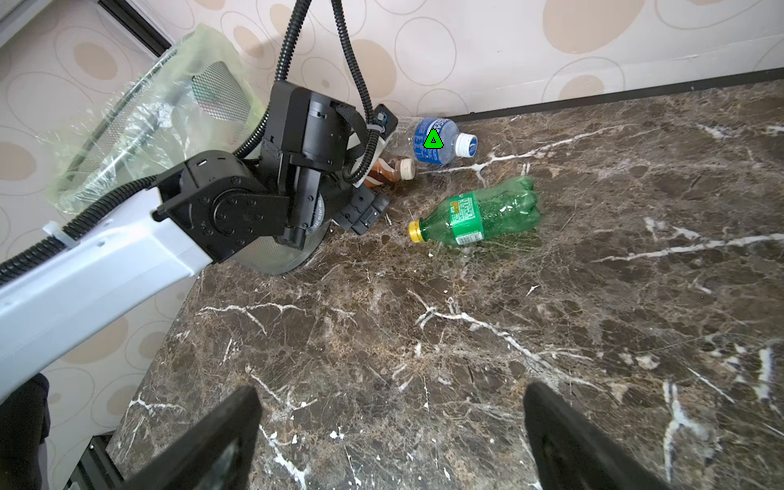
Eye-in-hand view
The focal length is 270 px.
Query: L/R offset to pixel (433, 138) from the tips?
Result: 0.067 meters right to line up with pixel (433, 138).
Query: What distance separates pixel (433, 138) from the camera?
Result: Maybe 0.408 meters.
